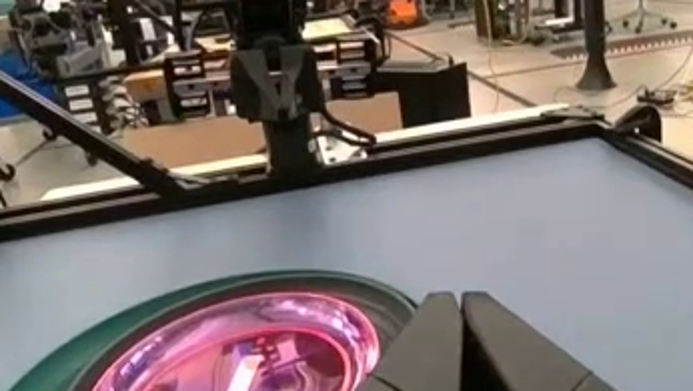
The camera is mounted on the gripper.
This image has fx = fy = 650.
<question>The point at [379, 181] vs the point at [667, 169]: is the first one nearer the camera?
1) Yes
2) No</question>
<answer>2) No</answer>
<question>The point at [565, 125] vs the point at [231, 247]: is the first one nearer the camera?
1) No
2) Yes</question>
<answer>1) No</answer>
<question>The point at [285, 187] vs the point at [541, 31]: is the first one nearer the camera?
1) No
2) Yes</question>
<answer>2) Yes</answer>
<question>I'd like the distance from the camera to the point at [463, 175].
1) 0.186 m
2) 0.734 m
3) 0.464 m
4) 0.294 m</question>
<answer>2) 0.734 m</answer>
<question>Can you measure the point at [541, 31] to the point at [231, 247]?
1) 4.499 m
2) 0.623 m
3) 2.328 m
4) 1.204 m</question>
<answer>1) 4.499 m</answer>
<question>Estimate the real-world distance between the point at [379, 181] and the point at [285, 187].
1) 0.189 m
2) 0.321 m
3) 0.111 m</question>
<answer>3) 0.111 m</answer>
